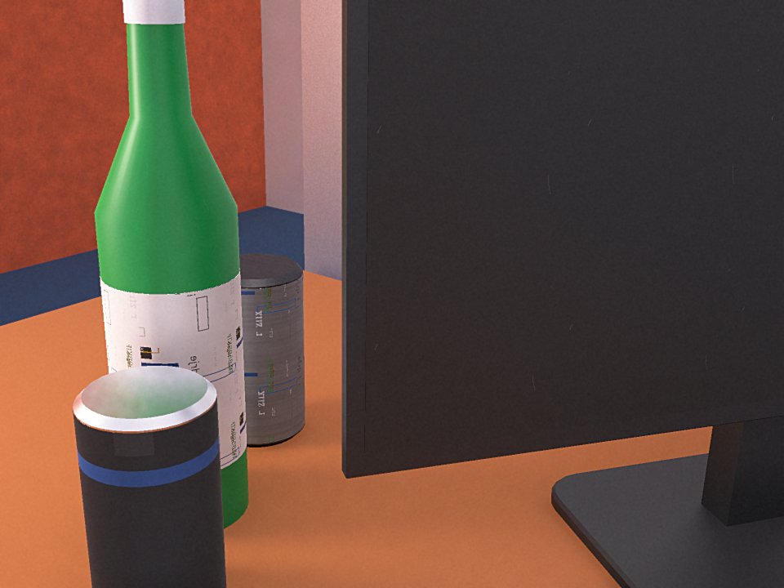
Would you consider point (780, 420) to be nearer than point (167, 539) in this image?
No

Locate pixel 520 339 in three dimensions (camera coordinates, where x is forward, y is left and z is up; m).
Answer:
(0.437, -0.061, -0.022)

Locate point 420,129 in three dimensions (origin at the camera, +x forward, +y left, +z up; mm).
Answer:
(388, -12, 70)

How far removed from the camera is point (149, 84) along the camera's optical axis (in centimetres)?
46.4

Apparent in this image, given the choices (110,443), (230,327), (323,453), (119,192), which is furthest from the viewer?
(323,453)

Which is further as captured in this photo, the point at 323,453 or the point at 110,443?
the point at 323,453

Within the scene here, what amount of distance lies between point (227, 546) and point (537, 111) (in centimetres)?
29.9

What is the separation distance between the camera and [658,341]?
1.516 ft

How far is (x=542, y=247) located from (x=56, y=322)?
0.568 m

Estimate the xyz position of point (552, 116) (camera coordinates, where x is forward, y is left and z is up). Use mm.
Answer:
(404, -71, 78)

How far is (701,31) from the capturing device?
0.413 m

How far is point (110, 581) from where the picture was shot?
17.10 inches

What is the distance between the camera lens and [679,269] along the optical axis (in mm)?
452

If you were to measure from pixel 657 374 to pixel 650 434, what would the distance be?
0.113 feet

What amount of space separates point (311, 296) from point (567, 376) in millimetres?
501

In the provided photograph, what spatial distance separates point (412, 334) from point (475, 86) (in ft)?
0.372

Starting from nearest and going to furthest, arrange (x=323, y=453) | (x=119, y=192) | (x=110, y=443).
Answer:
1. (x=110, y=443)
2. (x=119, y=192)
3. (x=323, y=453)

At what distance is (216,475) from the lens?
1.449 feet

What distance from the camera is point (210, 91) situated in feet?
12.516

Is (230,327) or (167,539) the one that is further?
(230,327)

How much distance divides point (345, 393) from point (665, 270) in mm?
168

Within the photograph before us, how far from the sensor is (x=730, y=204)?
1.470ft

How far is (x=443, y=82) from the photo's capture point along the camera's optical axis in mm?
384
